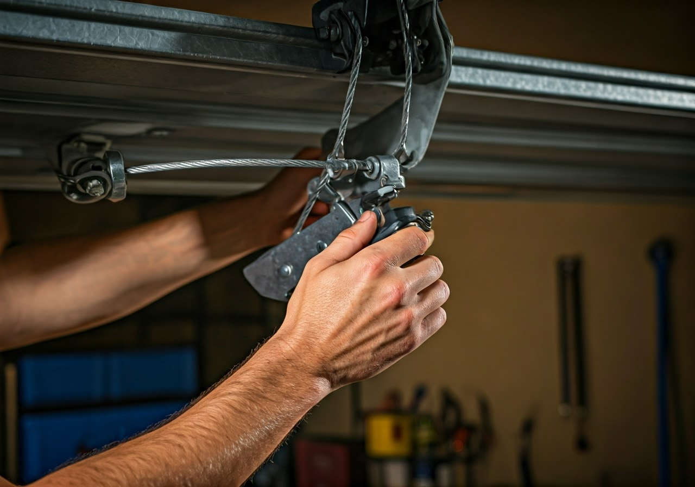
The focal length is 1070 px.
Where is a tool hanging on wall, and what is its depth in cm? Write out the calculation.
Location: (572, 347)
Edge pixels: (568, 256), (577, 450)
Size in pixels = sqrt((577 - 568)^2 + (450 - 256)^2) = 194 px
Real size ≈ 42.9 cm
Distance from the camera = focal length * real size / size in pixels = 1070 * 42.9 / 194 = 236.6 cm
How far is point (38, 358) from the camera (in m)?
2.14
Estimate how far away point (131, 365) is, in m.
2.26
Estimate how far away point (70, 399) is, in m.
2.15
